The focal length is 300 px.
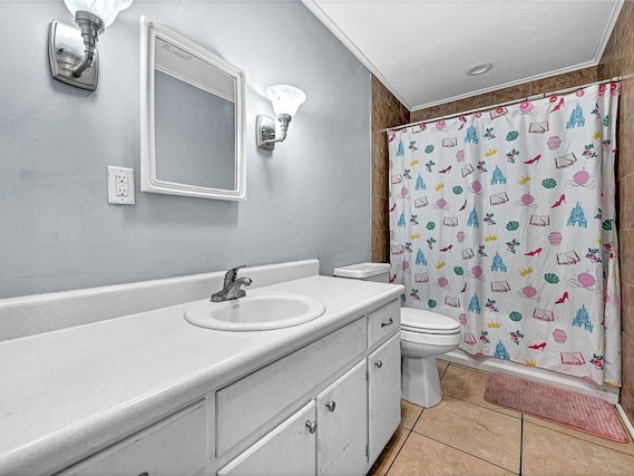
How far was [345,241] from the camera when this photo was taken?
78.0 inches

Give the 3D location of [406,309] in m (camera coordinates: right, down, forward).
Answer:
(0.59, 0.47, 2.00)

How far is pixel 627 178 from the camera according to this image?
1.63m

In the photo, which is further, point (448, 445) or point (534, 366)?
point (534, 366)

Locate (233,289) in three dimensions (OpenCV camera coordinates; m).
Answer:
(-0.30, 0.18, 1.03)

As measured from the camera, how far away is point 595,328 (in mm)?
1800

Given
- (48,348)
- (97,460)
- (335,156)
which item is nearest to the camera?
(97,460)

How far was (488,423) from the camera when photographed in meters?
1.61

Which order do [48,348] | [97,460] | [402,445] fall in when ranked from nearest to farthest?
[97,460]
[48,348]
[402,445]

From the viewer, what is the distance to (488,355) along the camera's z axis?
215cm

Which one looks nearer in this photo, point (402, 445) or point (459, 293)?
point (402, 445)

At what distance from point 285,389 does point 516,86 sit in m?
3.02

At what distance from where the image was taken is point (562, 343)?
1931mm

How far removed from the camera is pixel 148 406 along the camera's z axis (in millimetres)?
453

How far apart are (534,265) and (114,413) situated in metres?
2.34

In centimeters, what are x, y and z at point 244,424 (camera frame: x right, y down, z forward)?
(-16, 40, 64)

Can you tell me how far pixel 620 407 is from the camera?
5.72 ft

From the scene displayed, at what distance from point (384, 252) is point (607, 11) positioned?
1936mm

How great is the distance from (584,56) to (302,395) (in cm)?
295

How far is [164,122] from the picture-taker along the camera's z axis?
3.30 ft

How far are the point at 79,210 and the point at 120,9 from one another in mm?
554

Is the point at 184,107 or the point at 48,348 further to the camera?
the point at 184,107

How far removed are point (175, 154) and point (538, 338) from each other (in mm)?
2379
